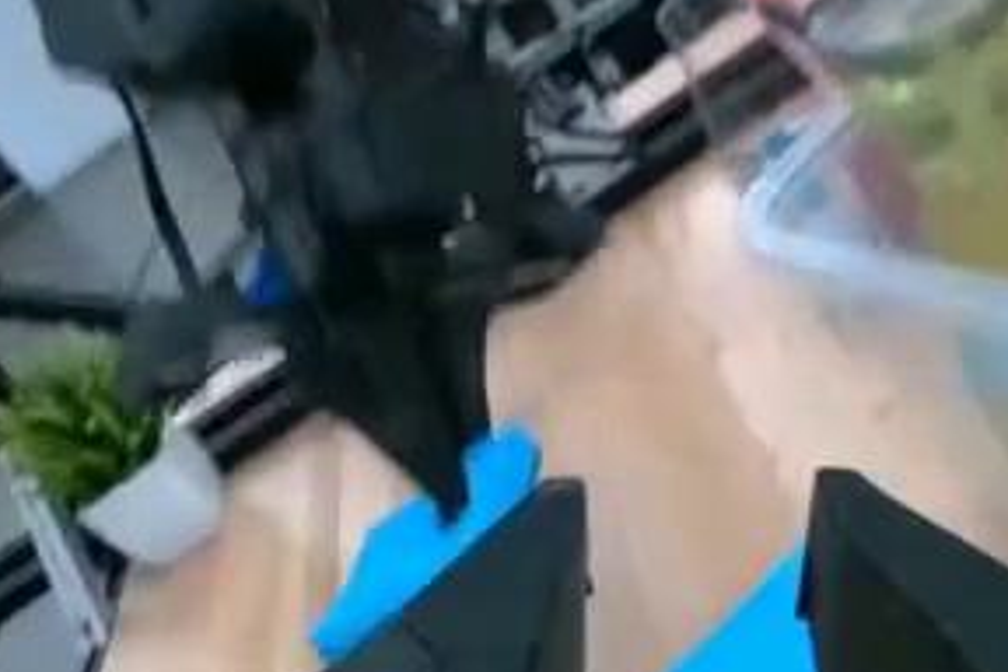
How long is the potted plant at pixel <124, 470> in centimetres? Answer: ~15.1 centimetres
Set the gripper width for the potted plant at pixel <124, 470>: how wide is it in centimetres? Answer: ~8.9 centimetres
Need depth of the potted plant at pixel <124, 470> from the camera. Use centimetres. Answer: ~69.9 centimetres
